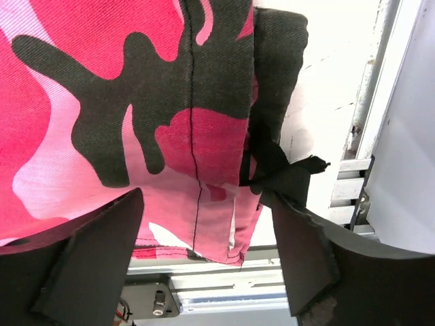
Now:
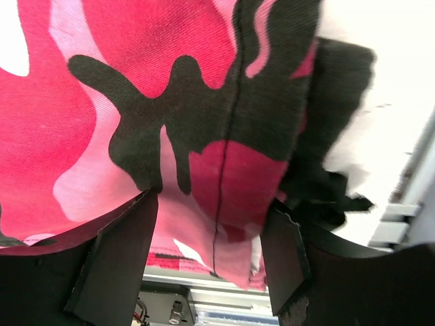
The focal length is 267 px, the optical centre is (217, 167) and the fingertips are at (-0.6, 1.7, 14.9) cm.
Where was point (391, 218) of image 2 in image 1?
[348, 175]
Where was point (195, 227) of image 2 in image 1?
[170, 203]
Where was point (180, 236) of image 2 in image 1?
[155, 218]
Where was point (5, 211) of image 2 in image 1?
out of view
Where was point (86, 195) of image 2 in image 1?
[49, 188]
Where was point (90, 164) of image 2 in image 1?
[50, 154]
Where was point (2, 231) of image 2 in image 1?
out of view
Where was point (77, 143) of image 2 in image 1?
[31, 135]
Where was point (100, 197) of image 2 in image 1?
[65, 189]
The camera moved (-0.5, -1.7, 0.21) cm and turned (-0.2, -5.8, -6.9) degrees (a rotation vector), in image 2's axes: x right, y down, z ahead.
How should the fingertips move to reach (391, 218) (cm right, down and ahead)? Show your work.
Same point in image 1: (348, 175)
Lens distortion: small
Without the rotation = (348, 175) rotated by (0.2, 5.8, 6.9) degrees = (381, 193)
Shift in y = 193 - 218 = -25 px
Pixels from centre = 193 - 167 = 26 px
Depth = (focal length * move down - pixels from centre * move ahead) / shift = (267 * (-1.7) - 26 * 0.21) / (-25) = (-453.9 - 5.46) / (-25) = -459.36 / (-25) = 18.4 cm
Right of the camera = (x - centre x) * depth / focal length = (391 - 217) * 18.4 / 267 = 12.0 cm
Down from the camera = (y - centre y) * depth / focal length = (218 - 167) * 18.4 / 267 = 3.5 cm
From the fingertips = (right, down, depth) - fingertips = (12.0, 3.5, 18.4) - (-0.6, 1.7, 14.9) = (12.6, 1.8, 3.5) cm
If I closed now, would that point be between the fingertips? no
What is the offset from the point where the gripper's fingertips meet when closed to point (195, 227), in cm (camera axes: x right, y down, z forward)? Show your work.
Same point in image 1: (170, 203)
Lens distortion: small
Without the rotation = (170, 203) rotated by (0.2, 5.8, 6.9) degrees = (194, 197)
Shift in y = 197 - 227 = -30 px
Pixels from centre = 197 - 167 = 30 px
Depth = (focal length * move down - pixels from centre * move ahead) / shift = (267 * (-1.7) - 30 * 0.21) / (-30) = (-453.9 - 6.3) / (-30) = -460.2 / (-30) = 15.3 cm
Right of the camera = (x - centre x) * depth / focal length = (195 - 217) * 15.3 / 267 = -1.3 cm
Down from the camera = (y - centre y) * depth / focal length = (227 - 167) * 15.3 / 267 = 3.4 cm
From the fingertips = (right, down, depth) - fingertips = (-1.3, 3.4, 15.3) - (-0.6, 1.7, 14.9) = (-0.7, 1.7, 0.4) cm
If I closed now, would that point be between the fingertips? maybe
